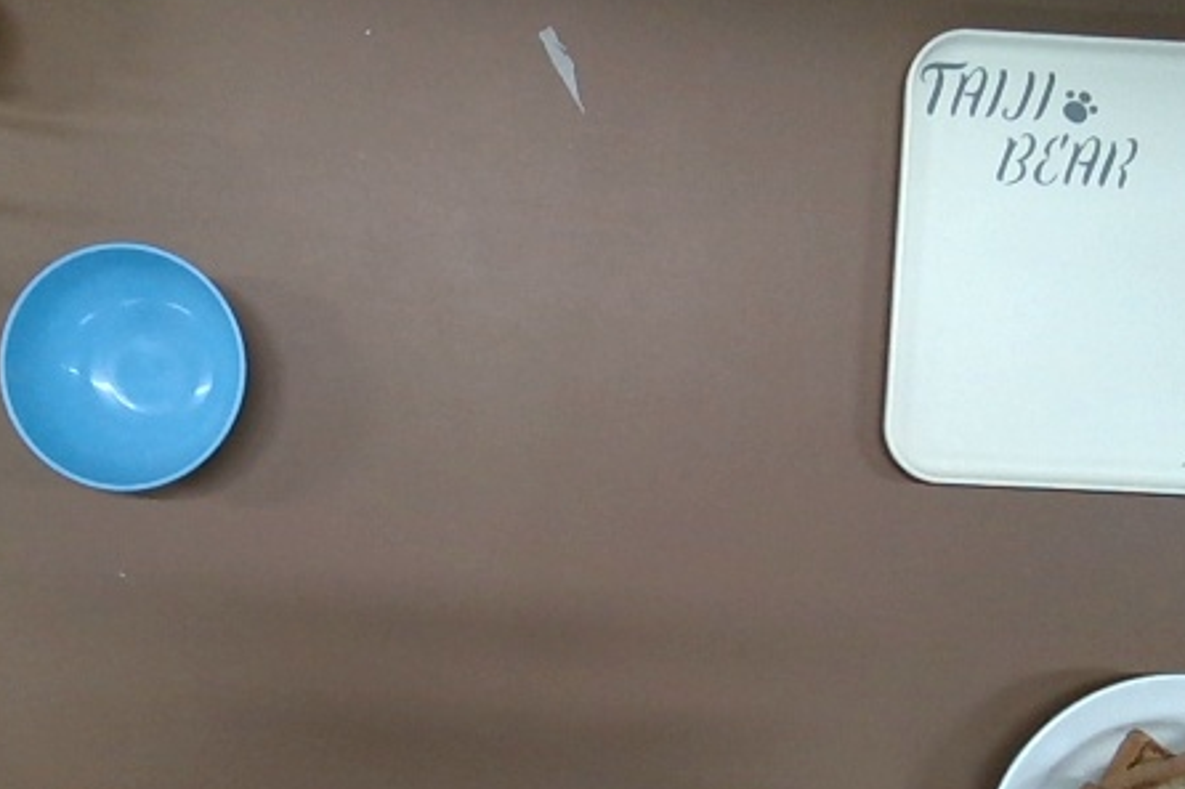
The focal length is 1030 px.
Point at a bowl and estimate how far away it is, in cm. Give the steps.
Position in the image: (123, 346)
Endpoints: (123, 243), (123, 490)
Apparent span = 490 - 243 = 247 px
True span ≈ 13.6 cm
Distance from the camera = focal length · true span / apparent span = 1030 · 13.6 / 247 = 56.7 cm
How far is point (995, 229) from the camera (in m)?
0.60
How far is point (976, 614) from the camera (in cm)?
61.5
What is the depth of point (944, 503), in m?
0.61
